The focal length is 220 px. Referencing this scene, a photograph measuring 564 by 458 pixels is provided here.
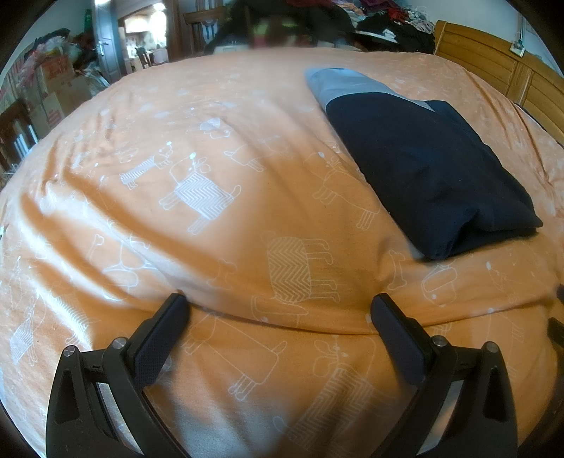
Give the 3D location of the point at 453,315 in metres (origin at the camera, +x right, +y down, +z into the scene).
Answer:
(0.102, 0.047, 0.091)

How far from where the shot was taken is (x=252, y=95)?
28.2cm

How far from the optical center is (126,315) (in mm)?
90

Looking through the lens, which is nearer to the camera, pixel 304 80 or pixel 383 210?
pixel 383 210

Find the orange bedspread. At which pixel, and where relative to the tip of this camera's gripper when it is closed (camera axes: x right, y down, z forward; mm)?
(219, 106), offset (-82, -210, 117)

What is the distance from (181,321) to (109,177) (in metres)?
0.159

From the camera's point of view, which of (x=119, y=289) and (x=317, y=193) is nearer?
(x=119, y=289)

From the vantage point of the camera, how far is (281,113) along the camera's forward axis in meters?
0.220

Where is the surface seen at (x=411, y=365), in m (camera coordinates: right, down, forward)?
(0.051, 0.050, 0.062)

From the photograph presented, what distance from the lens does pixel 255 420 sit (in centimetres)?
6.7

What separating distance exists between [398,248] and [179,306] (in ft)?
0.411

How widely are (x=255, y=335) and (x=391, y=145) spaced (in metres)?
0.172

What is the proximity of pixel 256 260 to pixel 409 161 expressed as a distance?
0.447ft

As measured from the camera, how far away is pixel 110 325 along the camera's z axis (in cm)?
8.5

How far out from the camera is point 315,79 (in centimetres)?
29.2

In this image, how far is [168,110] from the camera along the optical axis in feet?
0.836

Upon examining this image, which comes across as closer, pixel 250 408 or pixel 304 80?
pixel 250 408

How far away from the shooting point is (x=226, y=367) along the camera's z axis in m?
0.081

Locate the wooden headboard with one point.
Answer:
(494, 67)
